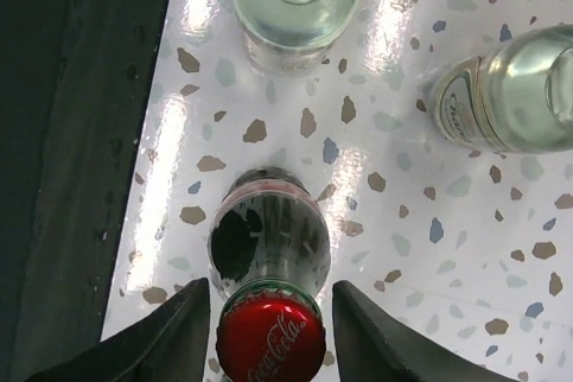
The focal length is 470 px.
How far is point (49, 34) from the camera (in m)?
0.321
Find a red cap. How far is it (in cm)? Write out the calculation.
Pixel: (271, 332)
Edge pixels: (217, 342), (324, 334)
Span in the image = √((324 − 217)² + (342 − 334)²) = 107 px
True span ≈ 2.7 cm
Distance = focal length × true span / span in the image = 470 × 2.7 / 107 = 11.9 cm
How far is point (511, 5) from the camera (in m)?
0.328
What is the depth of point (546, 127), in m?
0.223
